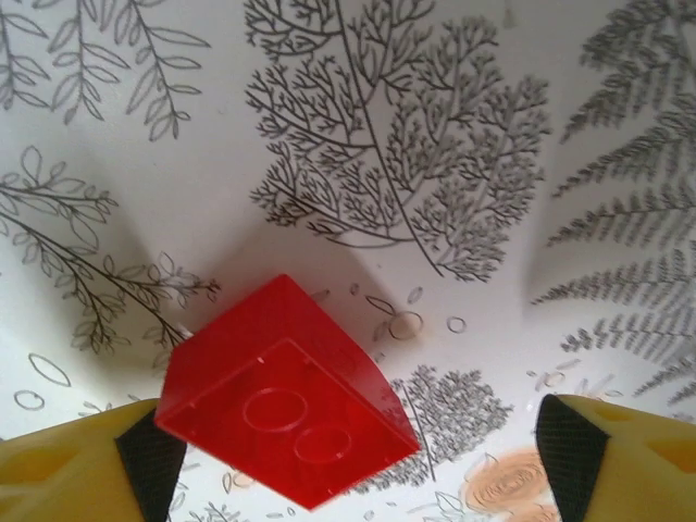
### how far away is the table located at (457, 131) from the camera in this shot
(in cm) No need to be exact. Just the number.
8

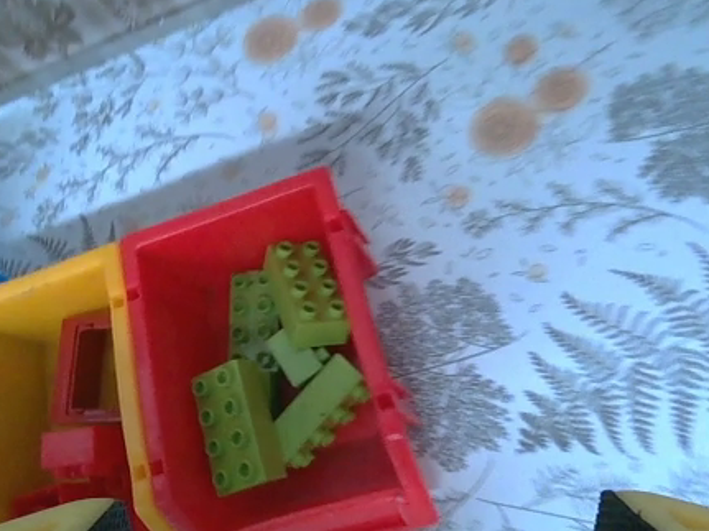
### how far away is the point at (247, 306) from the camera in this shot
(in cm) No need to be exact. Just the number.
38

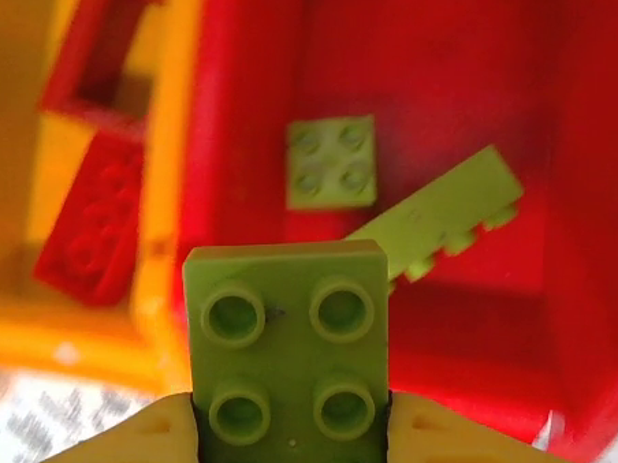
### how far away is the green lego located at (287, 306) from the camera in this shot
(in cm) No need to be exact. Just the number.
8

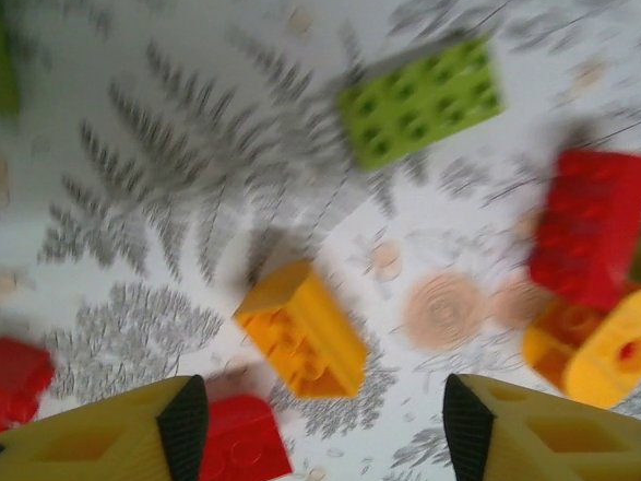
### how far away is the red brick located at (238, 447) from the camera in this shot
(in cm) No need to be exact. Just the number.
17

